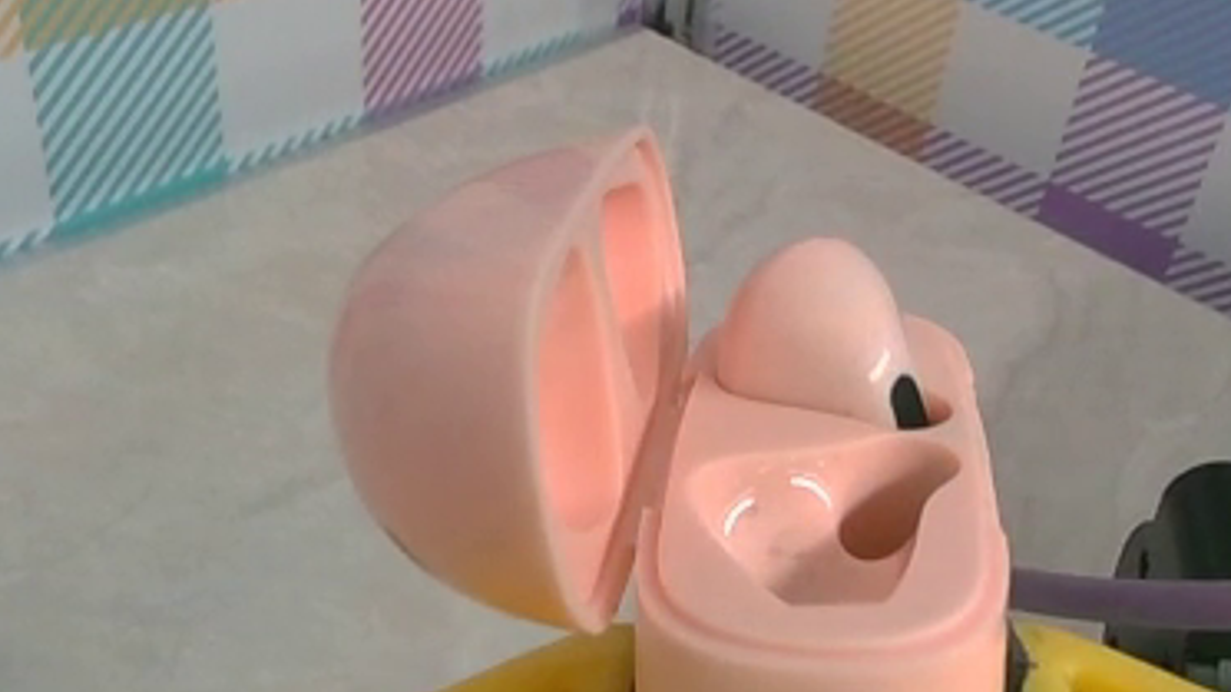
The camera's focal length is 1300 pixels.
I need the pink charging case at (541, 438) at the pink earbud. Do I move it left or right in the picture?
Answer: Right
Along the camera's axes, how far is it from the lid at (517, 326) to the pink charging case at (541, 438) in each of left/right, up/down and forward/back?
Answer: Right by 0.001 metres, then down by 0.006 metres, then forward by 0.001 metres
With an aperture of 0.028 metres, is the gripper wide enough for the pink earbud?
Answer: Yes
